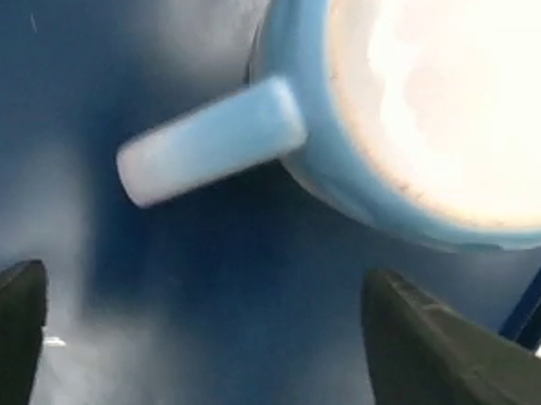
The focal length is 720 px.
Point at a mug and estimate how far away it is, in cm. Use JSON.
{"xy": [474, 74], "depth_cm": 13.1}
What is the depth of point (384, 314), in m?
0.12
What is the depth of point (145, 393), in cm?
22.6
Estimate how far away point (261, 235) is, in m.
0.22
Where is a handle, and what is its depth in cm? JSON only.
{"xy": [253, 125], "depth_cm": 14.4}
